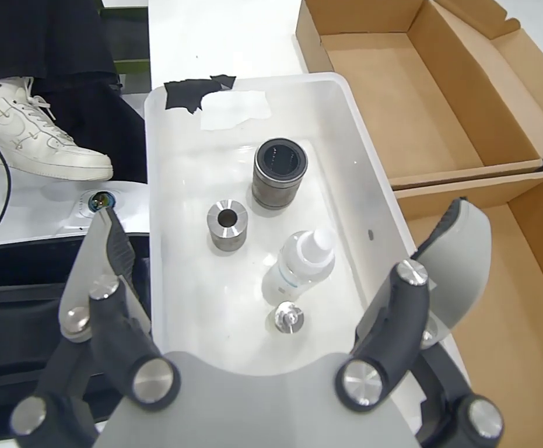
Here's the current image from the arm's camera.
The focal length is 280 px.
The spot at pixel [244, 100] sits 27 centimetres from the camera.
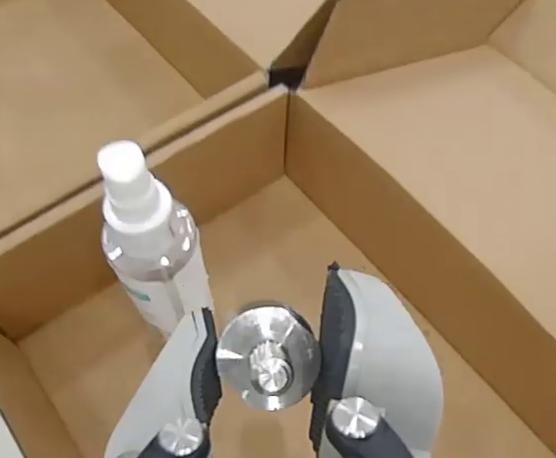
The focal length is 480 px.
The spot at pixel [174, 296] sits 21 centimetres from the camera.
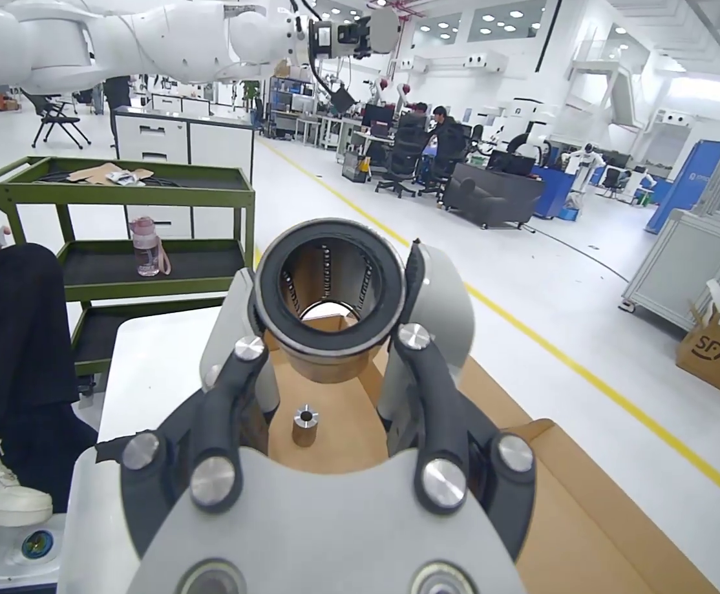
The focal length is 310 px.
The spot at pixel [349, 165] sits 445 centimetres from the camera.
